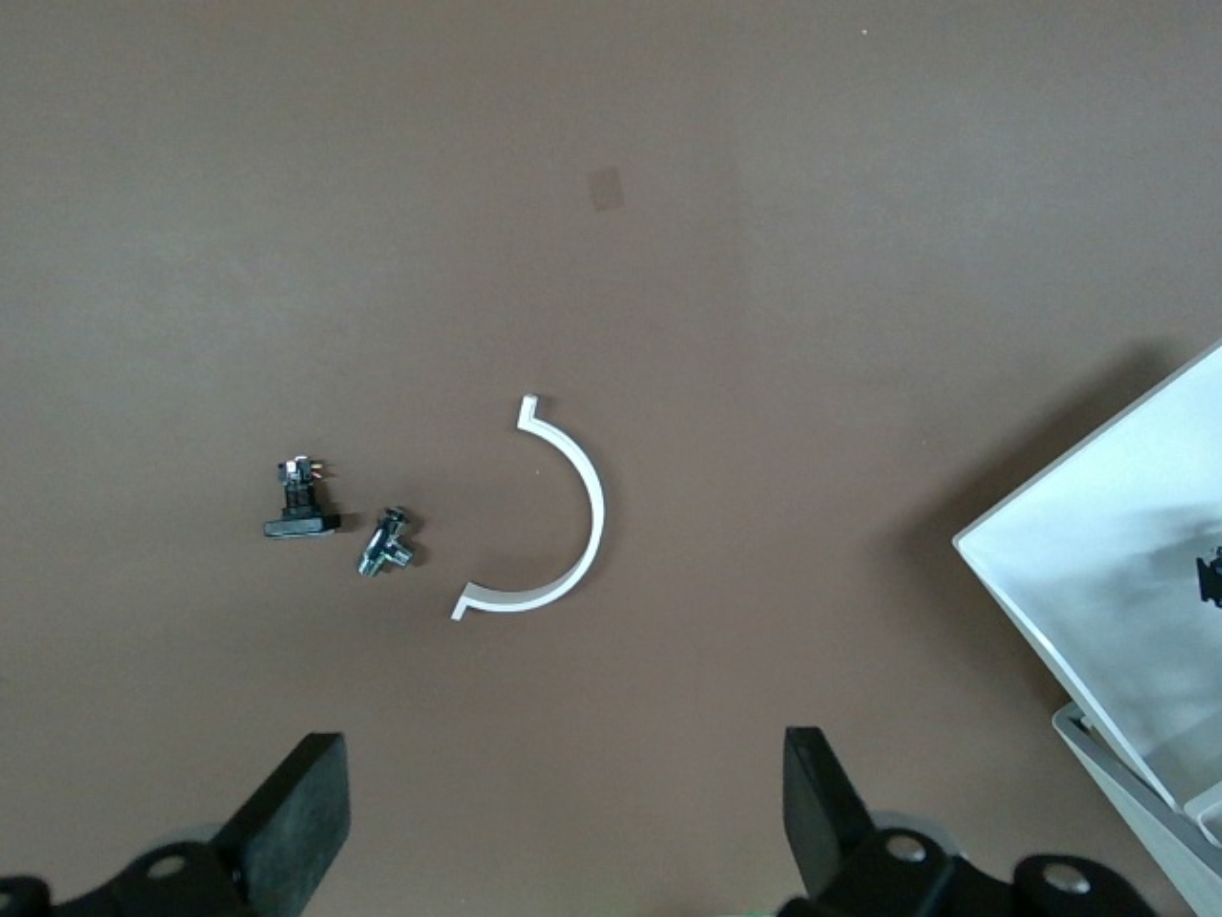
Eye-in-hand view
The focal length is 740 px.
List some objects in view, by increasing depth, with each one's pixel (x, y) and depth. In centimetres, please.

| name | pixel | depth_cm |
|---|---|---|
| white plastic bin | [1093, 558] | 55.1 |
| black mechanical part | [302, 514] | 59.9 |
| black mechanical part | [384, 547] | 60.5 |
| white curved plastic part | [478, 597] | 61.2 |

